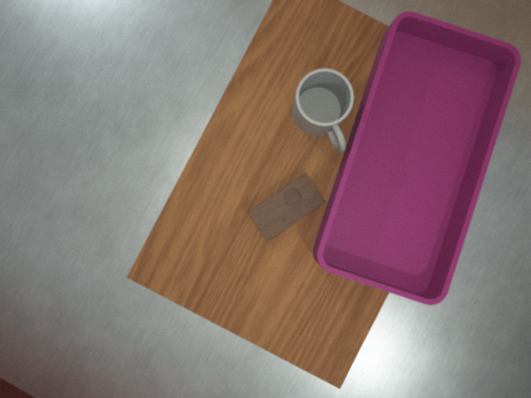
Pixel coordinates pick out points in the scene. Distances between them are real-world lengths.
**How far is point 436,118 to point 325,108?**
0.18 m

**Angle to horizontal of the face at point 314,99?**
0 degrees

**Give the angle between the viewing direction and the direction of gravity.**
2 degrees

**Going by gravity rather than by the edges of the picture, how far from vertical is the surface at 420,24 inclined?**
1 degree

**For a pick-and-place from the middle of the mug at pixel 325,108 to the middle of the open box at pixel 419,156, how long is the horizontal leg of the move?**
0.17 m

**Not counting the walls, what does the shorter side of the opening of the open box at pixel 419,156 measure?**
0.19 m

